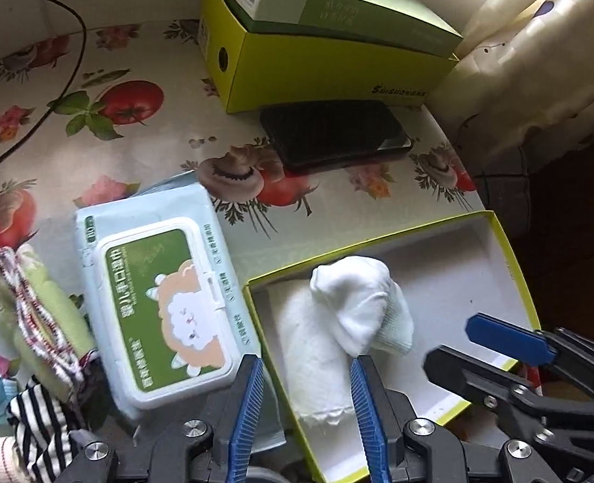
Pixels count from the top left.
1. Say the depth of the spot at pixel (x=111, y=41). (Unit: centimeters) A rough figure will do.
31 cm
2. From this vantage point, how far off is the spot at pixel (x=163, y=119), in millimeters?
283 mm
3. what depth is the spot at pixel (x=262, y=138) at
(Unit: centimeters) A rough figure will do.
31 cm
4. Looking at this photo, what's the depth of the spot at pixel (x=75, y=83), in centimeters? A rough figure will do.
27 cm
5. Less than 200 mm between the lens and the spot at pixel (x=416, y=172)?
no
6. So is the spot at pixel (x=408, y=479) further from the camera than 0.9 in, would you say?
yes
